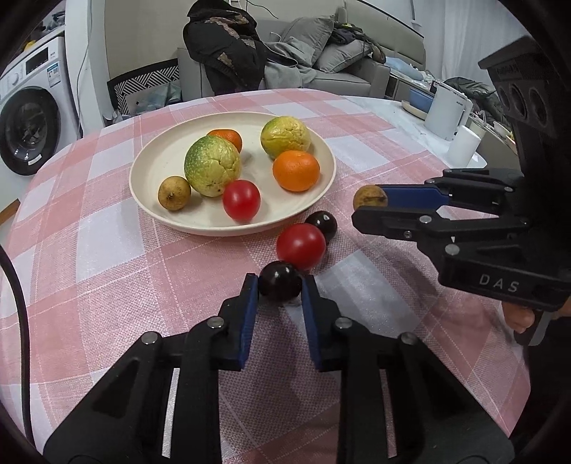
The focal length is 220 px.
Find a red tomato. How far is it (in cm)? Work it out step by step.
Position in the image: (300, 245)
Endpoints: (280, 234), (323, 256)
Size in pixels = √((323 − 280)² + (256 − 234)²) = 48 px
True size ≈ 3.0 cm
Distance from the camera = focal length × true size ÷ size in pixels = 220 × 3.0 ÷ 48 = 13.8 cm
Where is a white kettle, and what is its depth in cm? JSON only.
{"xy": [450, 108], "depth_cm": 56.5}
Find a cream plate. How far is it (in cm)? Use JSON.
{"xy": [159, 160], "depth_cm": 20.1}
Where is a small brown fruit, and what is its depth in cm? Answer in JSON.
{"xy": [175, 190], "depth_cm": 14.9}
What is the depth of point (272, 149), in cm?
19.9
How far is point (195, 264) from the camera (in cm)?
14.2
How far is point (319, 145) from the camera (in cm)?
21.9
